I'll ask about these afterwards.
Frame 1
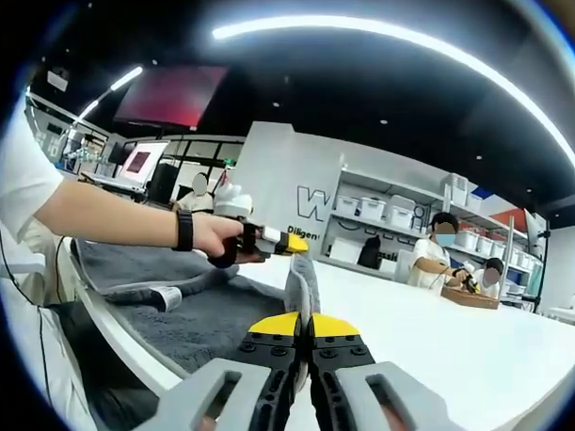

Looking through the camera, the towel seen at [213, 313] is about 0.2 m away.
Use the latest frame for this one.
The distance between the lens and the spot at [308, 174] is 3.0 m.
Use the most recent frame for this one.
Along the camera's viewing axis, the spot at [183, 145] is 4.3 m out.
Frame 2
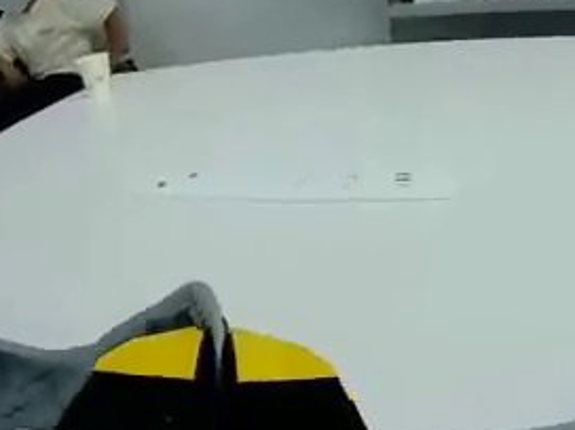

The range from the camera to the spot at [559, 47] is 0.7 m.
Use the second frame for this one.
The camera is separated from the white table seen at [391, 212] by 0.3 m.
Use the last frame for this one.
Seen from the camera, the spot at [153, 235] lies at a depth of 0.3 m.
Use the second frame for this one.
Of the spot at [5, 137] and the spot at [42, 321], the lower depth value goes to the spot at [42, 321].
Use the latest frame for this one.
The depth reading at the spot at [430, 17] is 2.1 m.
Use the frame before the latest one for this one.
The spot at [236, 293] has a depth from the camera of 0.3 m.
